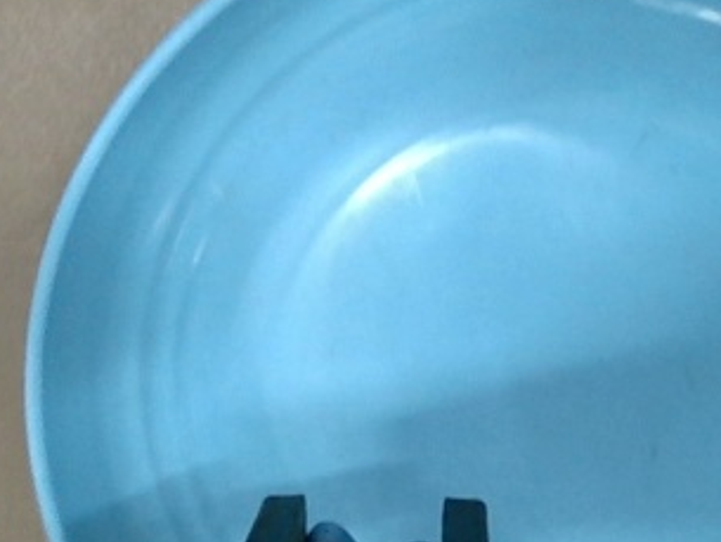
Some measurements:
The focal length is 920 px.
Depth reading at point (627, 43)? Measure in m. about 0.16 metres
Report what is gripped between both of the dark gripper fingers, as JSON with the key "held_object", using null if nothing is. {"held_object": null}
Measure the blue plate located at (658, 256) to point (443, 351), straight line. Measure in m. about 0.04 metres
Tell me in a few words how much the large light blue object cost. Can't tell its price from the photo
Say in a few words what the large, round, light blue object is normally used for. Holding or serving food
